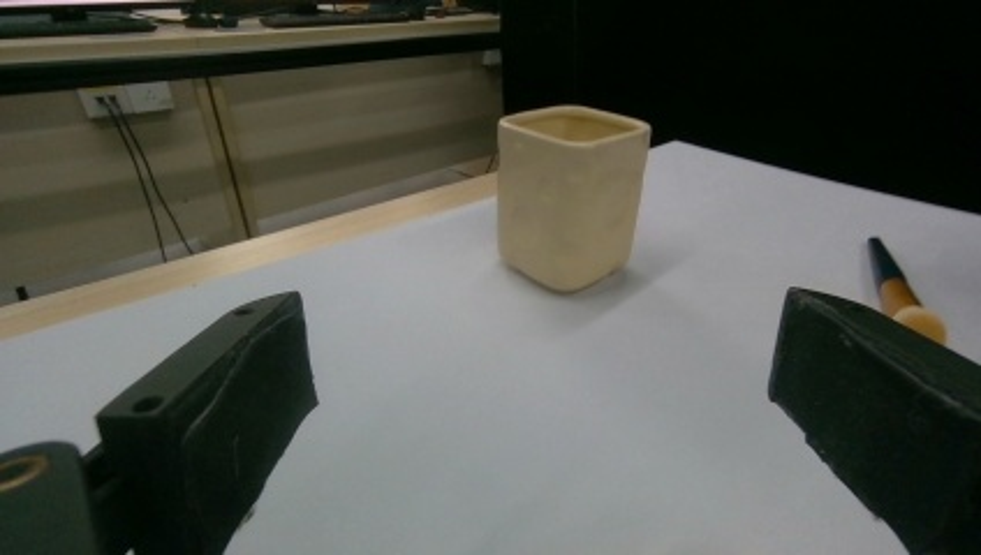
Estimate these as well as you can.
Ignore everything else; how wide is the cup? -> 3.8 inches
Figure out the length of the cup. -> 5.4 inches
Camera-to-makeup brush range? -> 12.0 inches
